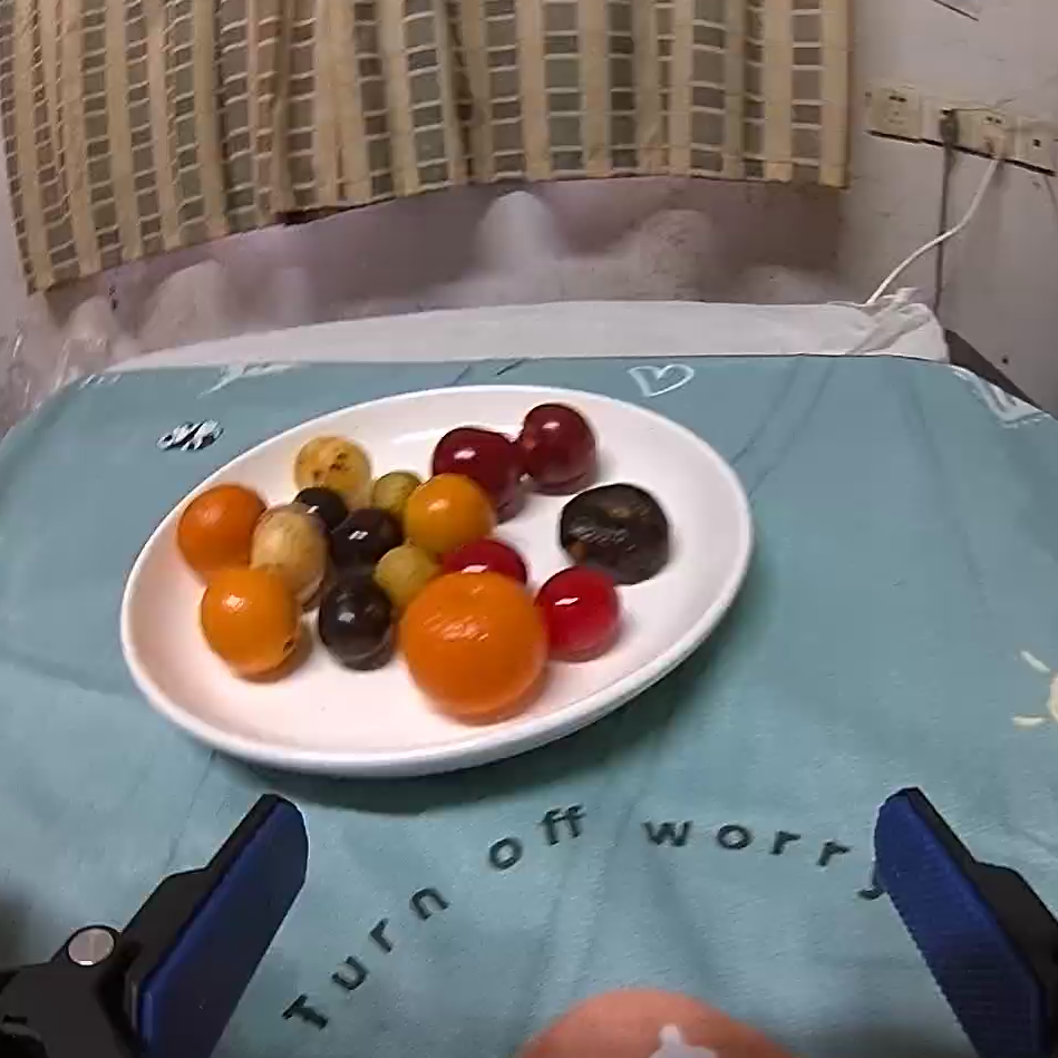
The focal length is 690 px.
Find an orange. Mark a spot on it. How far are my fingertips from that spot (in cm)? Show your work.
Where the fingertips would meet: pixel (601, 791), depth ≈ 12.9 cm
Orange: pixel (471, 632), depth ≈ 19.7 cm
Ahead = object depth - fingertip depth = 19.7 - 12.9 = 6.8 cm
Right of the fingertips ≈ -3.7 cm
Down from the fingertips ≈ -2.8 cm
Total distance = √(ahead² + right² + down²) = √(6.8² + (-3.7)² + (-2.8)²) = 8.2 cm
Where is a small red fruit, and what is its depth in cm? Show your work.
Pixel: (582, 612)
Edge pixels: (568, 569), (593, 657)
Apparent size = √((593 - 568)² + (657 - 569)²) = 91 px
True size ≈ 3.1 cm
Depth = focal length · true size / apparent size = 690 · 3.1 / 91 = 23.5 cm
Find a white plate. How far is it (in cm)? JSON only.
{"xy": [328, 718], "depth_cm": 21.7}
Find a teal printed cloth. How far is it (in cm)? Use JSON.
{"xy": [589, 1025], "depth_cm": 14.1}
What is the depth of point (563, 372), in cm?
45.0
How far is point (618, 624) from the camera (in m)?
0.23
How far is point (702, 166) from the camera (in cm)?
73.9
